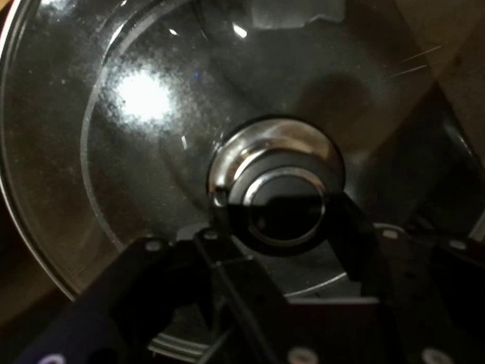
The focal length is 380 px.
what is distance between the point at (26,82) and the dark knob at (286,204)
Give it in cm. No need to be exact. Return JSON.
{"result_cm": 13}
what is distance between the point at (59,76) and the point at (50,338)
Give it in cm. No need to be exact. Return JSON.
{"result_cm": 14}
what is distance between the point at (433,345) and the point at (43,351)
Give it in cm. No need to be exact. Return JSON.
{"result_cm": 8}
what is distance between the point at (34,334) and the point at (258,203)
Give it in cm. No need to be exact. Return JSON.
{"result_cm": 41}
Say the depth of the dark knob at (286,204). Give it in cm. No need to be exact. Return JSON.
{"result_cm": 15}
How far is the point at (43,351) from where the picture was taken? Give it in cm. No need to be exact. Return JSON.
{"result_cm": 8}
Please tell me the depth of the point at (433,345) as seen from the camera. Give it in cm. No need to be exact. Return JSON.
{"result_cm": 8}
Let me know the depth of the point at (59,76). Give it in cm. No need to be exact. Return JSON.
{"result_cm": 18}
